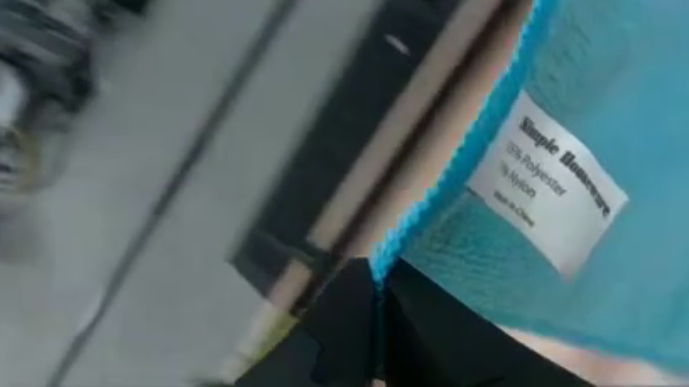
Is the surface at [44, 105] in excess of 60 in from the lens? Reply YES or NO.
YES
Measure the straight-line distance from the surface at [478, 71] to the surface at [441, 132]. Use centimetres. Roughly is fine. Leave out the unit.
6
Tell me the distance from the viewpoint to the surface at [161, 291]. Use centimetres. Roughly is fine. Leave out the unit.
197
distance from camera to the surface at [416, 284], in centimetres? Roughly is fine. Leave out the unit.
9
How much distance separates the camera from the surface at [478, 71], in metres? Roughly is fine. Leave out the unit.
0.48
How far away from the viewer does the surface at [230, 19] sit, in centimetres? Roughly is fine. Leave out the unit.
215
